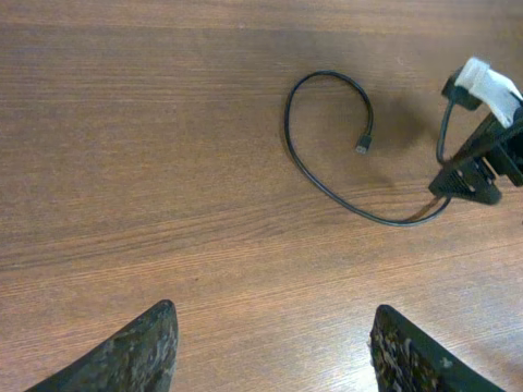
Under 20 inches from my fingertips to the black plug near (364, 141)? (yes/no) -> yes
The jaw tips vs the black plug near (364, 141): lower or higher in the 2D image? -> lower
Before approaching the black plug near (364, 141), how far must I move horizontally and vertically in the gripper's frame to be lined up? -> right by 4.3 inches, then down by 2.6 inches
